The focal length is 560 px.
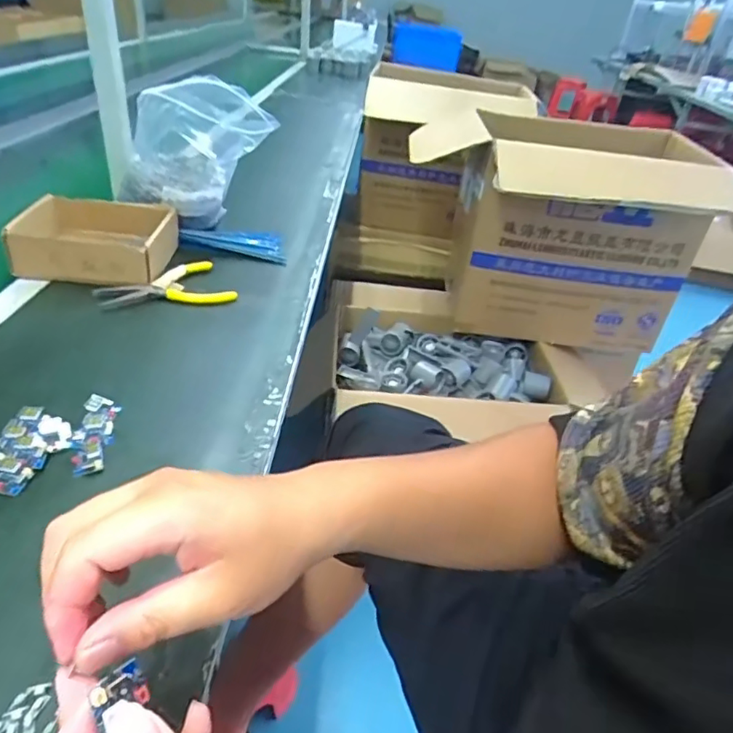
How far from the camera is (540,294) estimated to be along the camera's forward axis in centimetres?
129.7

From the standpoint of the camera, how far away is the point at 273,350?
62.7cm

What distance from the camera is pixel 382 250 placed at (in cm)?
199.6

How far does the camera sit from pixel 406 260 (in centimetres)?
200.1

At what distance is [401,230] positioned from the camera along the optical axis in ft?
6.399

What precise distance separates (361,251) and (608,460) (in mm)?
1750

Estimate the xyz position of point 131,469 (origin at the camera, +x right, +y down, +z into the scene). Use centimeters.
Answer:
(-19.1, 8.4, 45.7)

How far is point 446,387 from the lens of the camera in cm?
125.1

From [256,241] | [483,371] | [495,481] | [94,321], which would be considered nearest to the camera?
[495,481]

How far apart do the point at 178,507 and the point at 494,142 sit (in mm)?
1060

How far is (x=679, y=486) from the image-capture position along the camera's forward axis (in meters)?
0.268

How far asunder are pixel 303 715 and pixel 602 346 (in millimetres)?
1038

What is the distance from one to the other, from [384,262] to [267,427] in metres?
1.585

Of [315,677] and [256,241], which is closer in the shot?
[256,241]

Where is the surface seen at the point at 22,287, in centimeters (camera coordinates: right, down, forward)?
(-40.7, -9.3, 66.5)

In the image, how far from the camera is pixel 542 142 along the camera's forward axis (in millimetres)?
1134

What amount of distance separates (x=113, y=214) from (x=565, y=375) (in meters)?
1.117

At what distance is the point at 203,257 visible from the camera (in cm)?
77.6

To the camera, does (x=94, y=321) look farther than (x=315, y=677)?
No

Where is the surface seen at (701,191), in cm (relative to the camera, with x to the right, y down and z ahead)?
(67.1, -35.0, 112.5)

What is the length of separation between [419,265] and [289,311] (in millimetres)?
1385

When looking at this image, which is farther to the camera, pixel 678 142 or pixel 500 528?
pixel 678 142

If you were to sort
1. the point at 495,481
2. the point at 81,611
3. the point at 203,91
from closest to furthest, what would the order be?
the point at 81,611, the point at 495,481, the point at 203,91
